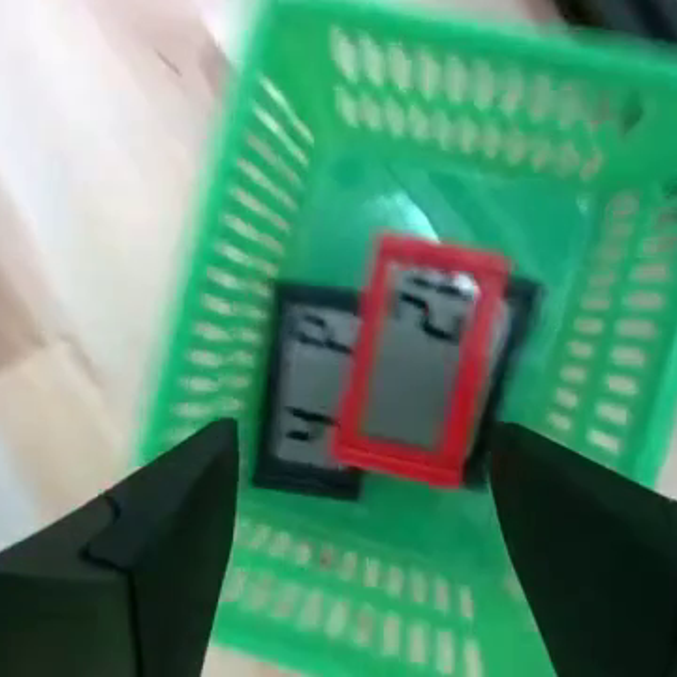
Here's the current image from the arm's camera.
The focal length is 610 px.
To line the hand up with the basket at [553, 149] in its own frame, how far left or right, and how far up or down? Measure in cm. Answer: Right by 5.7 centimeters and up by 4.6 centimeters
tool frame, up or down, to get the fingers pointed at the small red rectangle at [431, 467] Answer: Down
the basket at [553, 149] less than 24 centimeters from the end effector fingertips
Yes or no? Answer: Yes
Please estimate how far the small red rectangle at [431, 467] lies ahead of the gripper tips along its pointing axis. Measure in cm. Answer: 4.4 centimeters
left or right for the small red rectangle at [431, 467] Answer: Right
